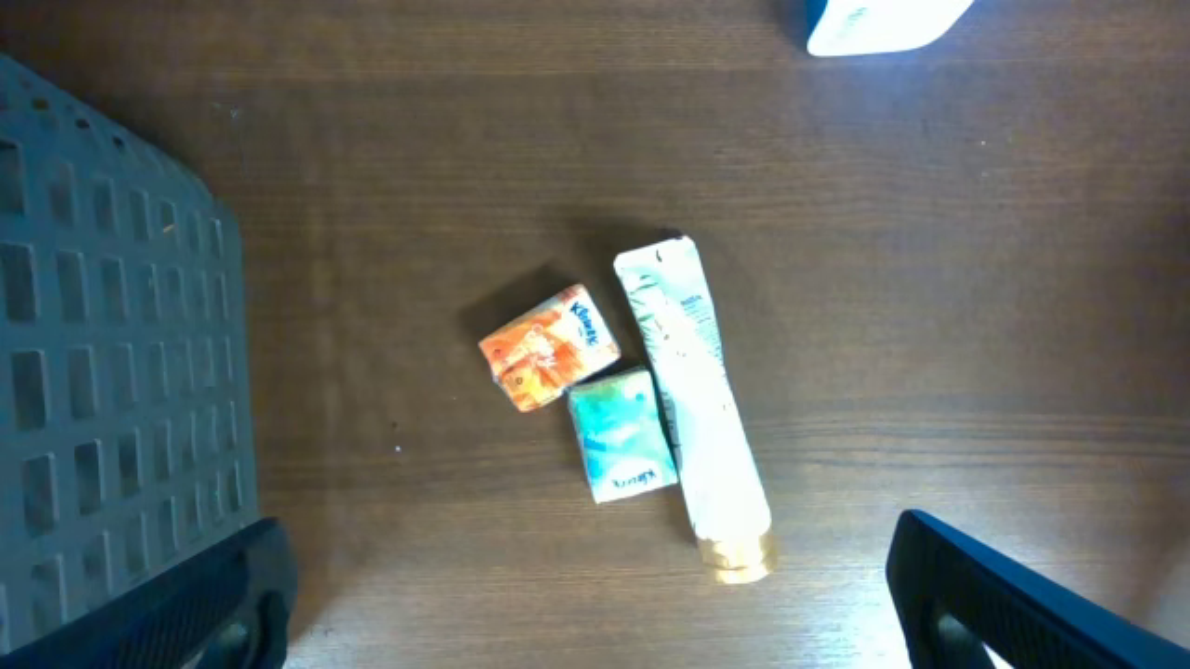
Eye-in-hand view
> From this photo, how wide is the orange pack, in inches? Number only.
2.1
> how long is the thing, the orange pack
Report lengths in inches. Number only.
3.0
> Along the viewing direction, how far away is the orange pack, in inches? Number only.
14.7
